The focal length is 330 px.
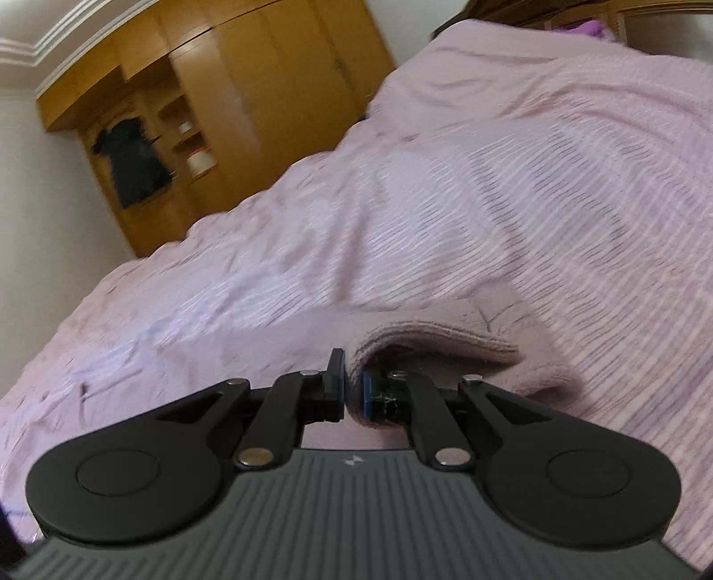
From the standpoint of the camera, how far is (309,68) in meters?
2.396

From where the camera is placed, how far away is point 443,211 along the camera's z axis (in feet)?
1.123

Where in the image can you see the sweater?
[427, 343]

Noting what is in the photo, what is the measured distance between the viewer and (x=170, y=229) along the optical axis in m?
3.263

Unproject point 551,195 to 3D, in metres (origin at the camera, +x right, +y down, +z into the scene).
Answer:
(0.198, -0.090, 0.277)

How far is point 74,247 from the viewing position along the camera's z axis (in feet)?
8.009

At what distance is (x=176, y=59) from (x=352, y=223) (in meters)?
2.993

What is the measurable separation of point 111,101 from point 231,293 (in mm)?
3874

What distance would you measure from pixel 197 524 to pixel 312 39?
10.355ft

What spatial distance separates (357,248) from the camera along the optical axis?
0.397m

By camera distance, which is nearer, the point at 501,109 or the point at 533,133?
the point at 533,133

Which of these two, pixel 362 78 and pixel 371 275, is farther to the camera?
pixel 362 78

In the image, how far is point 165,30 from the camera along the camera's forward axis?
2009mm

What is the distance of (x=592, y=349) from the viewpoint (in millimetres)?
162

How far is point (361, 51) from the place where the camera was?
7.920ft

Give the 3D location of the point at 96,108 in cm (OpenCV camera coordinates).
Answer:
(-283.2, -198.3, 249.9)

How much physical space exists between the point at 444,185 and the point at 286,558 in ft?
1.256

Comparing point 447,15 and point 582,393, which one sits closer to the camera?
point 582,393
